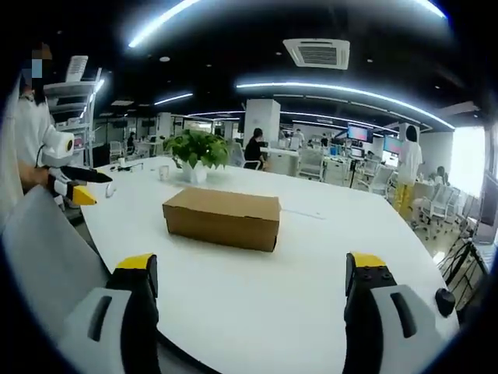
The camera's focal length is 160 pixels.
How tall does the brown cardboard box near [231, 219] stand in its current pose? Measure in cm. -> 9.3 cm
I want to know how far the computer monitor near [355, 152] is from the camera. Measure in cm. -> 283.6 cm
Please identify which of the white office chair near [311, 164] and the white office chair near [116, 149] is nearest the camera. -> the white office chair near [311, 164]
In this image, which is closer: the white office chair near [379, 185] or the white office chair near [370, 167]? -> the white office chair near [379, 185]
